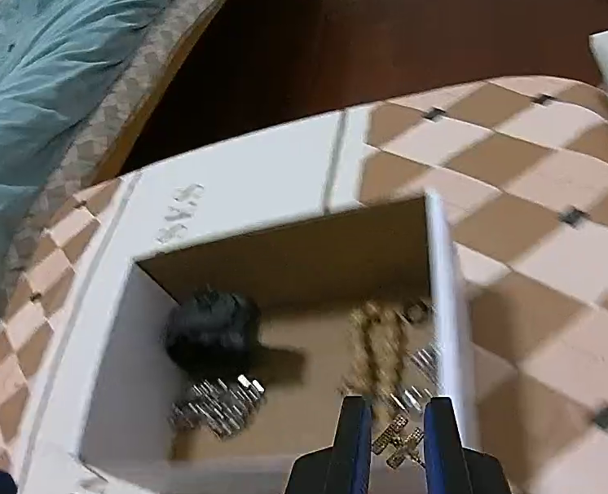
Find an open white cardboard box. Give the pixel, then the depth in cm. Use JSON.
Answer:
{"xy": [106, 349], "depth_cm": 24.7}

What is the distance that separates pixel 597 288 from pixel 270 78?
1447 mm

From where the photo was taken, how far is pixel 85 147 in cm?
69.0

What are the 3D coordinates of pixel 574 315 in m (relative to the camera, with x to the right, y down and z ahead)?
(0.133, 0.033, 0.222)

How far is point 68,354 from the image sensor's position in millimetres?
375

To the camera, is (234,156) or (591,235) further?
(234,156)

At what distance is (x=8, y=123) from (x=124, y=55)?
0.293 m

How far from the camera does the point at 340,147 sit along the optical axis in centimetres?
38.7

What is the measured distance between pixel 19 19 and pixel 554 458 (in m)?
2.260

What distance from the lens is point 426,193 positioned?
22.0 cm

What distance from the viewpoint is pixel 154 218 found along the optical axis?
0.435 m

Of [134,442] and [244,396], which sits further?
[244,396]

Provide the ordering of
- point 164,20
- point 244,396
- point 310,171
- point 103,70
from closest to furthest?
point 244,396 < point 310,171 < point 103,70 < point 164,20

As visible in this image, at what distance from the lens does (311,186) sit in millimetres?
370

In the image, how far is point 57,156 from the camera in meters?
0.643

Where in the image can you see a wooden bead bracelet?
(370, 349)

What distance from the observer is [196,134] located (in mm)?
1488

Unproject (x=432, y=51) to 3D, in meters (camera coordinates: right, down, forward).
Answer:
(0.335, -0.545, 1.285)

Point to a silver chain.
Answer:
(216,411)

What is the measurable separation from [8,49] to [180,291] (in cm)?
181.9

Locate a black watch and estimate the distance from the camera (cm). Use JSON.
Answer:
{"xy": [416, 311], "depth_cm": 26.3}

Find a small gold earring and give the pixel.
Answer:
[399, 438]
